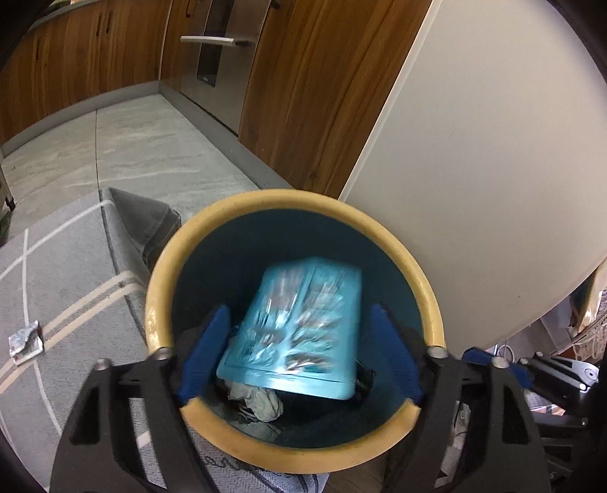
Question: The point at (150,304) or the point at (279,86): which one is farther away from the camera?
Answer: The point at (279,86)

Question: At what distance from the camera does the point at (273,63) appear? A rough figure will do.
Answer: 41 cm

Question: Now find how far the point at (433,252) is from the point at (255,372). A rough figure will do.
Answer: 24 cm

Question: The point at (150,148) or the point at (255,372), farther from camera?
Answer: The point at (150,148)

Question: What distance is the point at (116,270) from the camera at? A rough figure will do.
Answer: 17 cm

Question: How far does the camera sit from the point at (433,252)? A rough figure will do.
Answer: 24 cm

